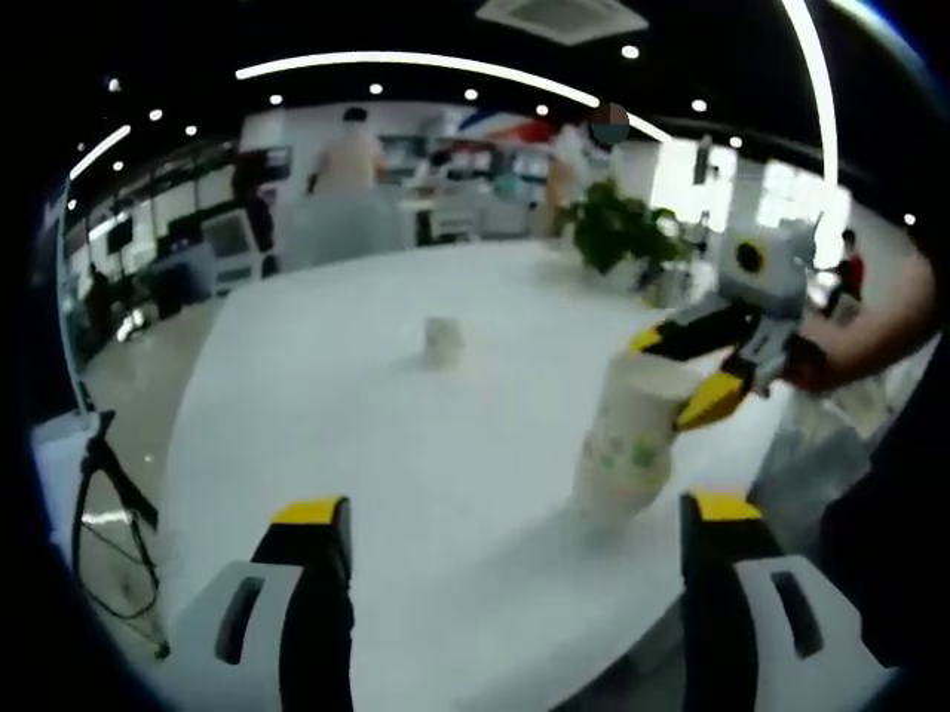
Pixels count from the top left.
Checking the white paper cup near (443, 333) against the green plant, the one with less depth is the white paper cup.
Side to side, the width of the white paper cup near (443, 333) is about 2.3 inches.
